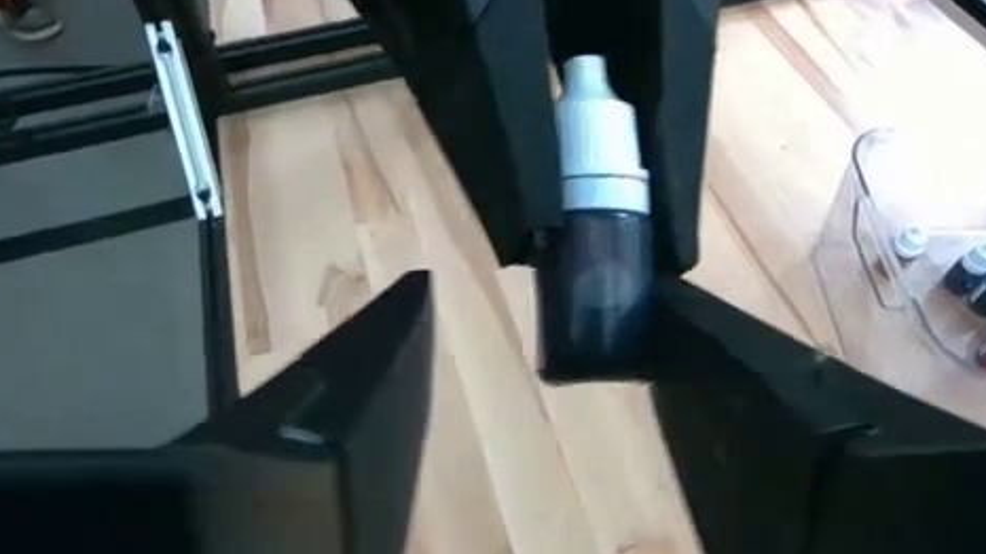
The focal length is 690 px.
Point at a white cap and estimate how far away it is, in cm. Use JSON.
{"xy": [599, 130], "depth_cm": 9.8}
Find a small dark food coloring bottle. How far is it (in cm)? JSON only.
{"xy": [970, 269], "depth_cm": 46.7}
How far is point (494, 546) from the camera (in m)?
0.389
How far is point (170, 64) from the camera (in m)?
0.524
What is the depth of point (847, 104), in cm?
60.3
